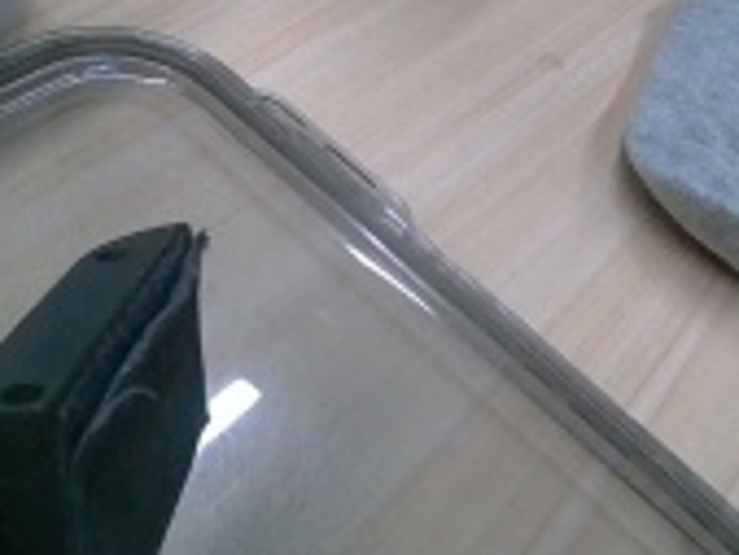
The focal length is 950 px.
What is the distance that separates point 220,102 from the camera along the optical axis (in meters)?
0.192

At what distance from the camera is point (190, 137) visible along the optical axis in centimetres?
18.6

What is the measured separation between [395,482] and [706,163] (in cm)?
11.2

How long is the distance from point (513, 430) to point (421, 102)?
7.9 centimetres

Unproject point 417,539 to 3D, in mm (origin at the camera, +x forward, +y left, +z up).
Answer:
(154, -8, -42)

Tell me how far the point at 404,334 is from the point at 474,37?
89 mm

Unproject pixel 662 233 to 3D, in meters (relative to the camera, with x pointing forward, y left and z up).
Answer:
(0.208, -0.065, 0.010)

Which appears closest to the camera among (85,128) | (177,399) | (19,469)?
(19,469)

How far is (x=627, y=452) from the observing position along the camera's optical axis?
0.563 ft

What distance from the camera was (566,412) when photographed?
17.4 cm

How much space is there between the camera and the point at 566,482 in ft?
0.544

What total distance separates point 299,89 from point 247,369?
70 mm

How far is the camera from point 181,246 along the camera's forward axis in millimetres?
97

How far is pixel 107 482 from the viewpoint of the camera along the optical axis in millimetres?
75

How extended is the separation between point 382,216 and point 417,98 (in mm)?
39

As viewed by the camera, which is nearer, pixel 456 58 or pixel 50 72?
pixel 50 72

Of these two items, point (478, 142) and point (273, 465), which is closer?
point (273, 465)

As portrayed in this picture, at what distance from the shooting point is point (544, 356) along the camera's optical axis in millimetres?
178

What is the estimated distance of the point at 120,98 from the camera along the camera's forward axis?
0.187 m

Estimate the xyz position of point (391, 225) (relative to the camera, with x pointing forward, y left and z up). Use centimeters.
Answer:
(18.6, -0.4, 1.0)

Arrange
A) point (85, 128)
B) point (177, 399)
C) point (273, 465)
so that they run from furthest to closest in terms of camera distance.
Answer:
point (85, 128) → point (273, 465) → point (177, 399)

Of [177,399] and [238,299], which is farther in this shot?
[238,299]
